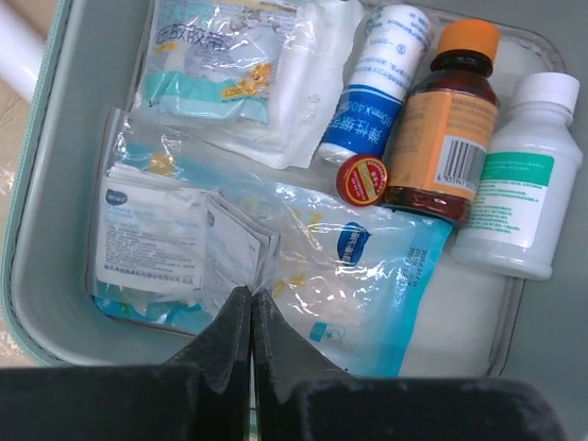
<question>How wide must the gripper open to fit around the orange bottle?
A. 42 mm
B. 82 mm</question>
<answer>A</answer>
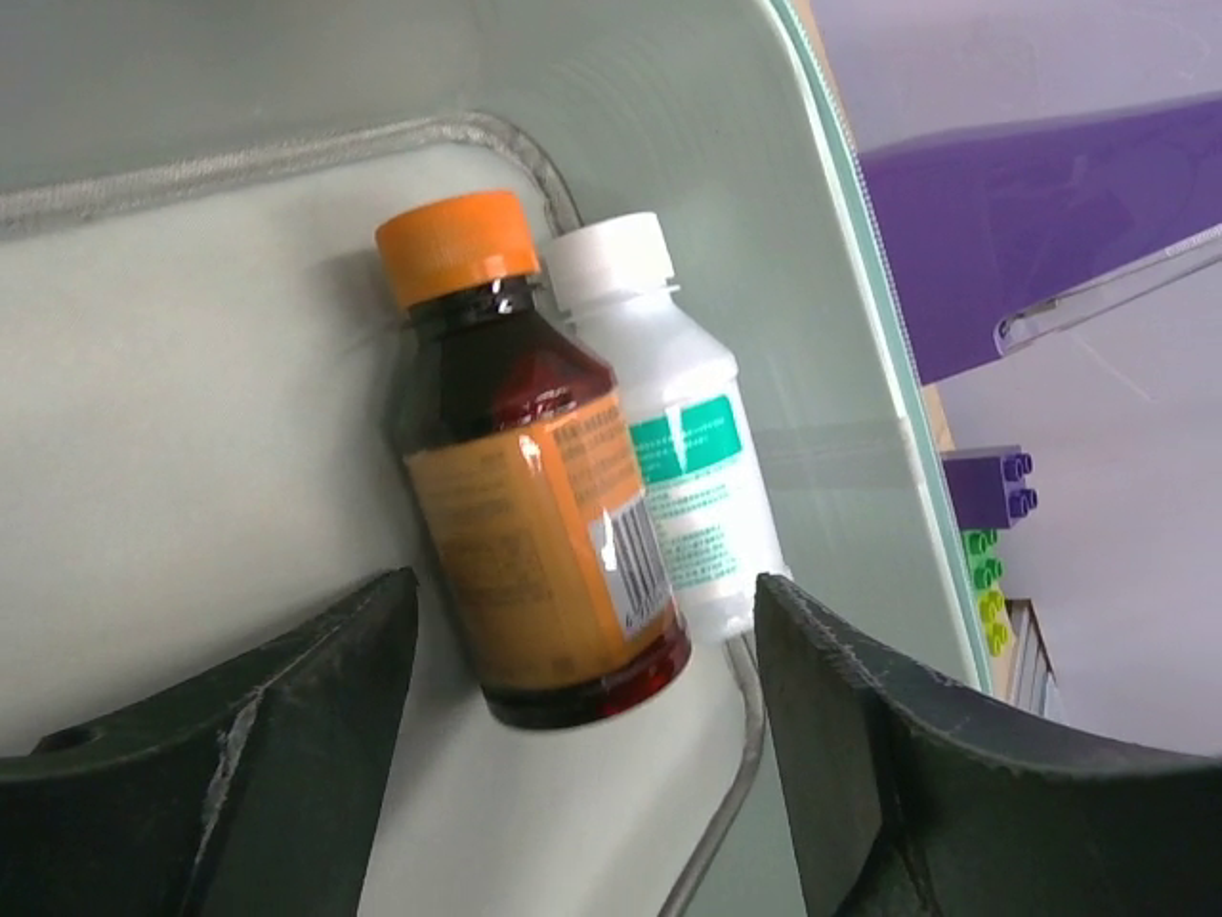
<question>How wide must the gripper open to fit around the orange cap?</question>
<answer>15 mm</answer>
